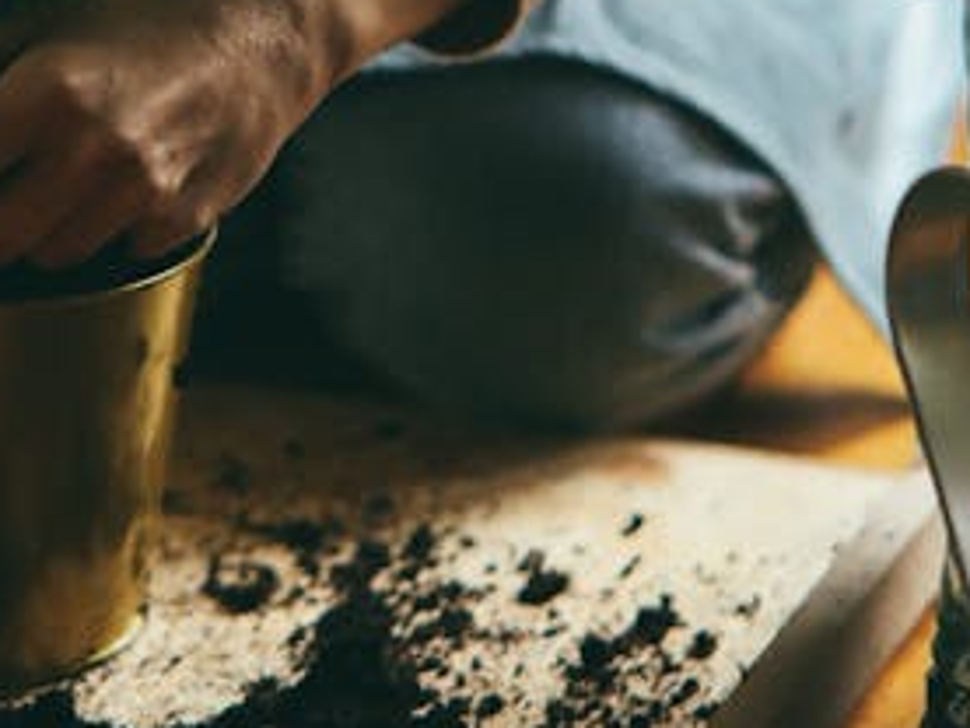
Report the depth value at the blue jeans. ~1.81 metres
